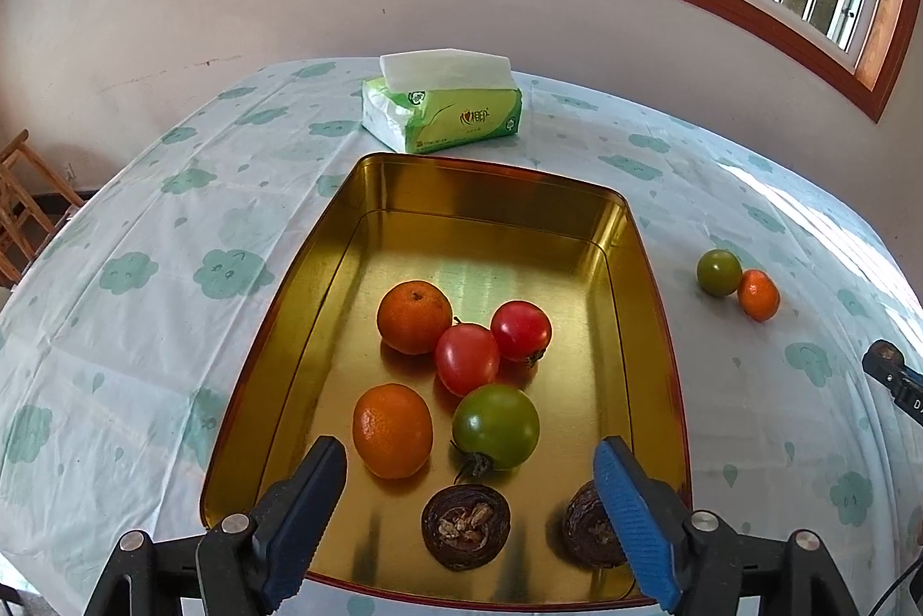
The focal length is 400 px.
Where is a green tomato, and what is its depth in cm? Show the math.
Position in the image: (494, 425)
Endpoints: (485, 385), (504, 472)
Span in the image = √((504 - 485)² + (472 - 385)²) = 89 px
Real span ≈ 3.7 cm
Depth = focal length · real span / span in the image = 400 · 3.7 / 89 = 16.6 cm
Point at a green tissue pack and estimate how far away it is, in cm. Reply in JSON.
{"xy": [440, 104], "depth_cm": 30.0}
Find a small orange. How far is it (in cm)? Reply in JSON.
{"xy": [758, 295], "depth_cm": 23.7}
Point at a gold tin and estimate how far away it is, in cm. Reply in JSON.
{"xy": [408, 188], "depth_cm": 25.3}
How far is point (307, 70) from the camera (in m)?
0.477
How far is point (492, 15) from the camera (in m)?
0.605
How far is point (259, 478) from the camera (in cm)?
15.0
